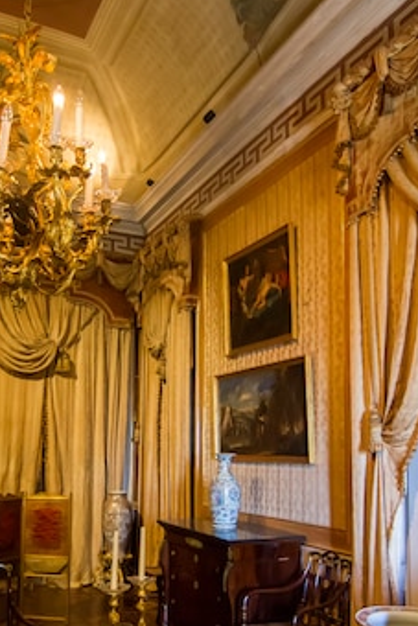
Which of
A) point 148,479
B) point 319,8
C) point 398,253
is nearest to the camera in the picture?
point 398,253

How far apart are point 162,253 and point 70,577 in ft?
13.2

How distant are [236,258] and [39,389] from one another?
10.3 ft

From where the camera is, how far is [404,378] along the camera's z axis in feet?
11.5

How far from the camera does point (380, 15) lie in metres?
4.31

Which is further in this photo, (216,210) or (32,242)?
(216,210)

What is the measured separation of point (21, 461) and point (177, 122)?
14.1 feet

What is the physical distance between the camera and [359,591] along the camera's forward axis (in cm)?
345

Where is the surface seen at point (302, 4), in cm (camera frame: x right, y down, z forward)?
(67, -225, 489)

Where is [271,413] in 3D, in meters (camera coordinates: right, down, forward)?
(0.52, 0.86, 4.90)

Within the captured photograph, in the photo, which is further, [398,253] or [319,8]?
[319,8]

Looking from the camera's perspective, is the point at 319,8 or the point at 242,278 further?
the point at 242,278

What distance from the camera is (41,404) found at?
710 centimetres

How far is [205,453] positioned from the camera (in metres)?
5.87

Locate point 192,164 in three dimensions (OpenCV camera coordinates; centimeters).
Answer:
(-20, -150, 645)

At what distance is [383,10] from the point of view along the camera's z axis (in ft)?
14.0

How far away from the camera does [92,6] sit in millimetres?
6353

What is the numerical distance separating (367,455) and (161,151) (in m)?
4.72

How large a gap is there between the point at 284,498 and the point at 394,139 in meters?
2.68

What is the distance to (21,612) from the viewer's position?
14.1 feet

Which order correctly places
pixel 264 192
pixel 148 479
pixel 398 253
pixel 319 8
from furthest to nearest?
pixel 148 479, pixel 264 192, pixel 319 8, pixel 398 253

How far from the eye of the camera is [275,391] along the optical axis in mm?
4904

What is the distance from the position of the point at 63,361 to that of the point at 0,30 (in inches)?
144
